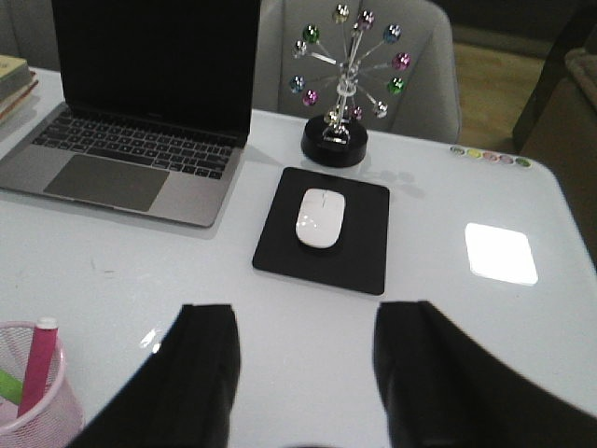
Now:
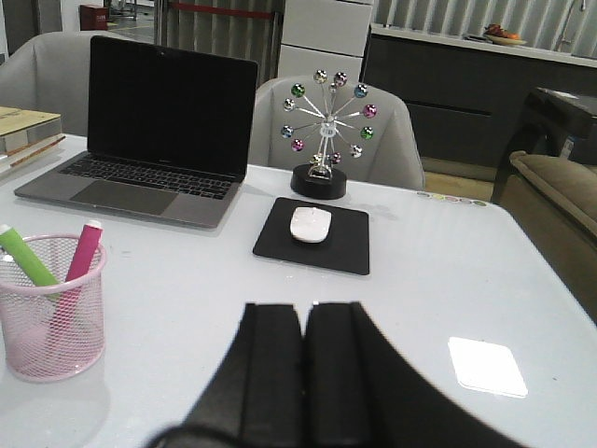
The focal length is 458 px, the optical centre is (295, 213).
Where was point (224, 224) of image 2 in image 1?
[221, 218]
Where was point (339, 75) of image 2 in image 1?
[364, 15]
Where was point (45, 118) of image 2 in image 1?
[8, 67]
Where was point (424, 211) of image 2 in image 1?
[456, 180]
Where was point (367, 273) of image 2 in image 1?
[382, 291]
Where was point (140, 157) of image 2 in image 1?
[126, 110]
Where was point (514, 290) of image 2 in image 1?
[549, 310]
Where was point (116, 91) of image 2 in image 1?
[87, 32]
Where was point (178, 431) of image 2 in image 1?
on the gripper
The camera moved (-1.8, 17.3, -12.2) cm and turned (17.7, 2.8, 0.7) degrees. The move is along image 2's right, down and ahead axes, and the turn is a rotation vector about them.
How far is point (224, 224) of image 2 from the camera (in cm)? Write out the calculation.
In image 1: (221, 218)
Lens distortion: small
Corrected for the turn = (221, 218) rotated by (-17.7, -2.8, -0.7) degrees = (194, 367)
Shift in y = 367 - 224 = 143 px
Pixels from centre = 367 - 213 = 154 px
Depth = (focal length × move down - pixels from centre × move ahead) / shift = (458 × 17.3 - 154 × (-12.2)) / 143 = (7923.4 - (-1878.8)) / 143 = 9802.2 / 143 = 68.5 cm
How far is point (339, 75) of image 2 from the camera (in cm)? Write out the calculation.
In image 1: (364, 15)
Lens distortion: small
Corrected for the turn = (364, 15) rotated by (-17.7, -2.8, -0.7) degrees = (335, 168)
Shift in y = 168 - 75 = 93 px
Pixels from centre = 168 - 213 = -45 px
Depth = (focal length × move down - pixels from centre × move ahead) / shift = (458 × 17.3 - (-45) × (-12.2)) / 93 = (7923.4 - 549) / 93 = 7374.4 / 93 = 79.3 cm
